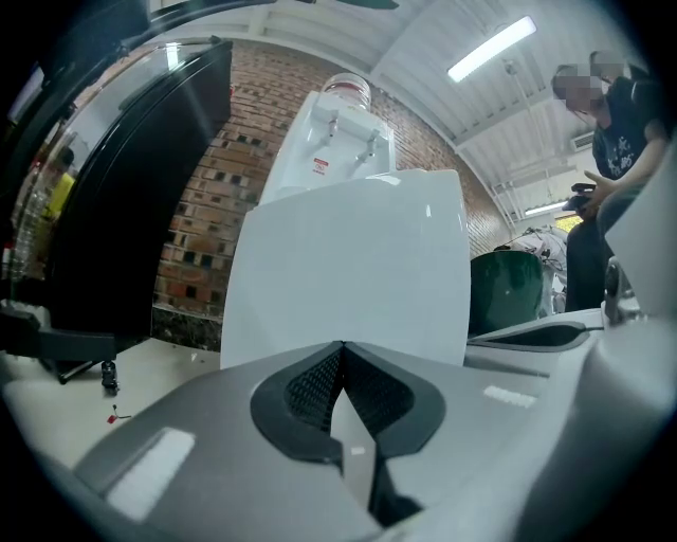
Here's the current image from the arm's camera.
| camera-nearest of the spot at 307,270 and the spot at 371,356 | the spot at 371,356 |
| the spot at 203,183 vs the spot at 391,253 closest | the spot at 391,253 |
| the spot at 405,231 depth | 5.2 in |
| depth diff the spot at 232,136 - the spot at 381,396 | 18.2 in |
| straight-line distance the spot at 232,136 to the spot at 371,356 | 37.8 in |
